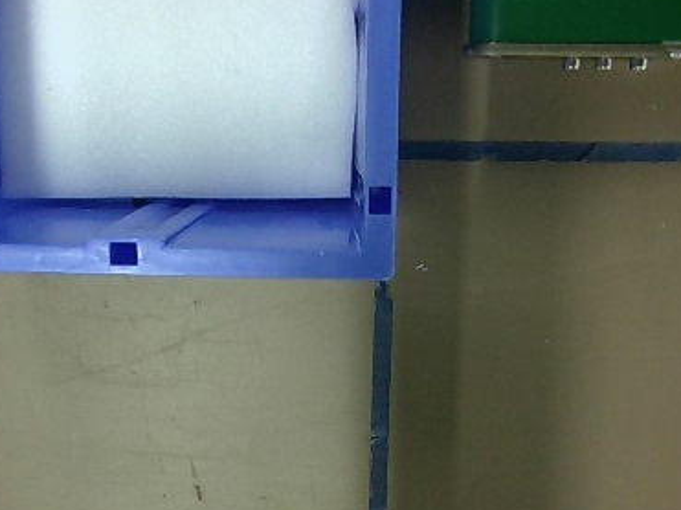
Query: How far off is pixel x=234, y=107 from whoever took this picture?
A) 23.8 cm
B) 40.6 cm
Result: B
Query: How far off is the blue bin @ x=112, y=235 from whoever took this picture?
A) 31.5 cm
B) 51.2 cm
C) 19.4 cm
Result: A
Query: How far off is pixel x=544, y=487 from whoever took this picture?
A) 46.7 cm
B) 23.3 cm
Result: A
Query: How far off is pixel x=575, y=259 from whoever took this picture?
A) 23.4 cm
B) 44.8 cm
Result: B
Query: How far off is pixel x=489, y=358 from whoever took this picture?
A) 98.5 cm
B) 45.7 cm
Result: B
Query: How far off is pixel x=169, y=476 from whoever took this picture?
A) 93.1 cm
B) 66.1 cm
C) 46.9 cm
Result: C
Query: Camera-to-pixel x=524, y=173 range?
A) 44.2 cm
B) 70.9 cm
C) 27.6 cm
Result: A
Query: Tell me the distance from the viewpoint to pixel x=498, y=301.
A) 45.2 cm
B) 152.9 cm
C) 281.0 cm
D) 83.1 cm
Result: A
